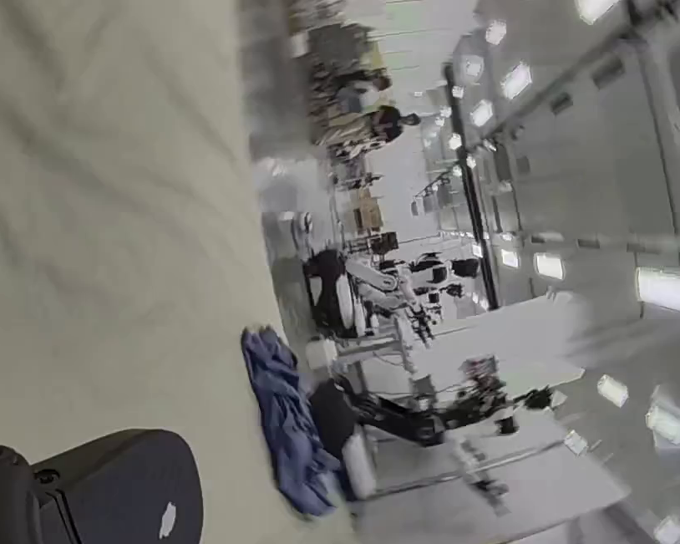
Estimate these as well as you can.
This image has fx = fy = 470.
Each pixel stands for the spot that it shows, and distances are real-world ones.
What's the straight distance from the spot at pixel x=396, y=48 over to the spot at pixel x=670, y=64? Approximately 4.9 m.
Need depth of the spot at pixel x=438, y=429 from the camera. Approximately 2.7 m.
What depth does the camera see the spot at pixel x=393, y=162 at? Approximately 7.4 m.
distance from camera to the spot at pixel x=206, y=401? Approximately 0.6 m.
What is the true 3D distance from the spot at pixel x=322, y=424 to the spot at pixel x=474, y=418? Approximately 0.9 m.
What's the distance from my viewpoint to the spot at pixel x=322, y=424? Approximately 2.5 m.
